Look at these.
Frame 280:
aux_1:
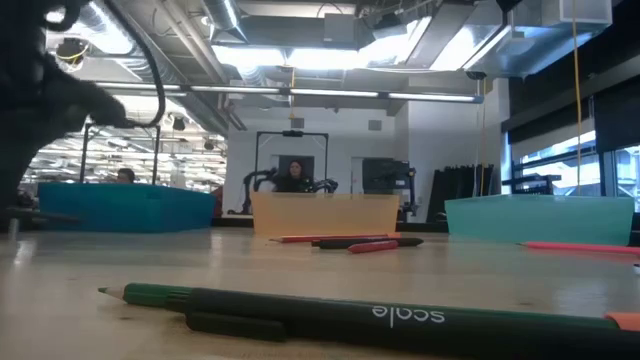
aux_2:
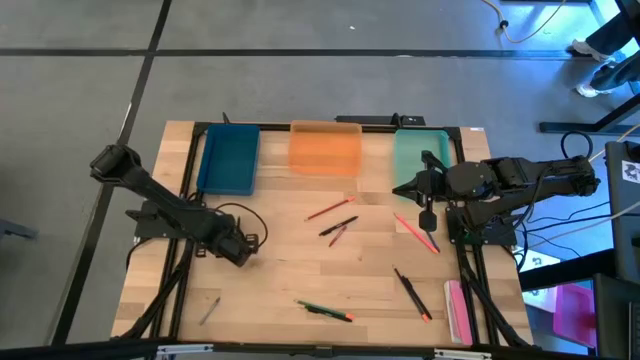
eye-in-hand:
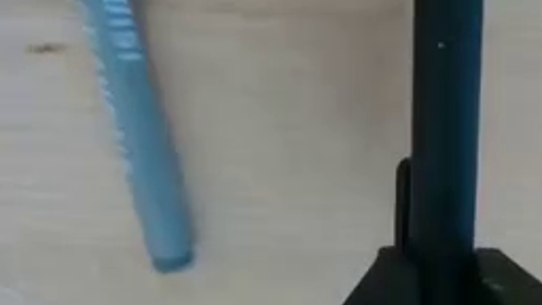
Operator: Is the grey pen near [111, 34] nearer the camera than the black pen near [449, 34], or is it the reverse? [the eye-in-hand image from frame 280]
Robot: the black pen
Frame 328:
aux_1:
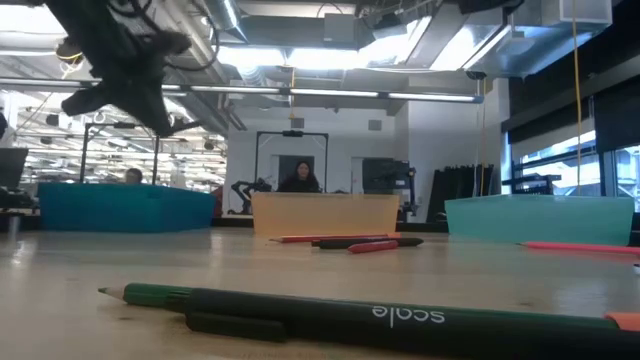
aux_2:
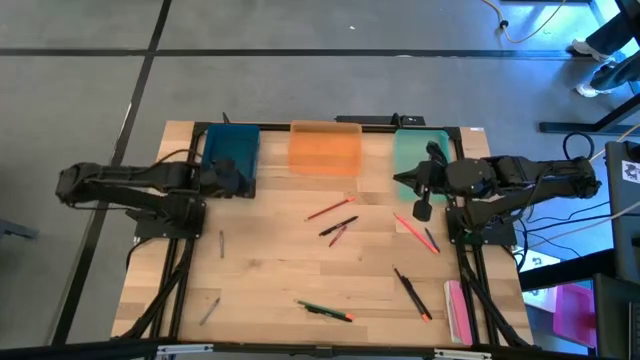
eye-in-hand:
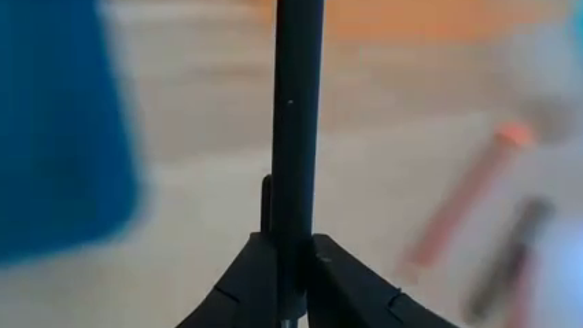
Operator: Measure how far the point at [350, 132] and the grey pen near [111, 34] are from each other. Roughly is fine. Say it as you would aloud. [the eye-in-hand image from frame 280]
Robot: two inches
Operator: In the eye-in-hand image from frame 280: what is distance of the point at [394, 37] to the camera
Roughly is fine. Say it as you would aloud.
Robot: five inches
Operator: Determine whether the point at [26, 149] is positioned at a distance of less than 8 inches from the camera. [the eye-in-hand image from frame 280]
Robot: yes
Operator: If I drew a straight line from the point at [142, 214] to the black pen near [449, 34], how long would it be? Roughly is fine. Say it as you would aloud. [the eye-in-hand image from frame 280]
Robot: three inches
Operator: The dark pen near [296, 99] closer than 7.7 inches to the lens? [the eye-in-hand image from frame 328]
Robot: yes
